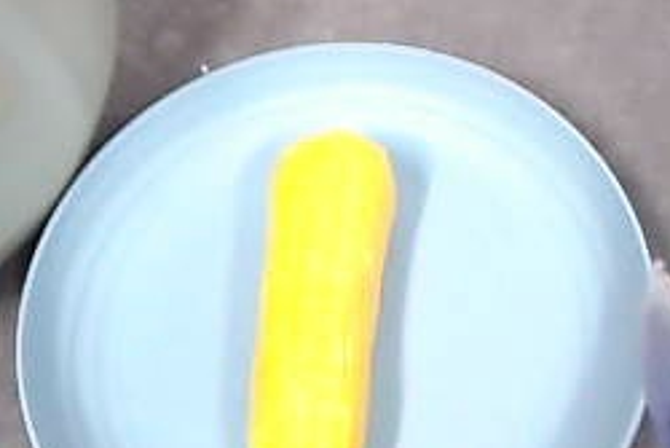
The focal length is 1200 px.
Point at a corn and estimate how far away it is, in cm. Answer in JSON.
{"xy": [320, 328], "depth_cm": 36.2}
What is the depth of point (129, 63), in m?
0.49
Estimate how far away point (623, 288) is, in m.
0.38
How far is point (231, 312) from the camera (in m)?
0.41
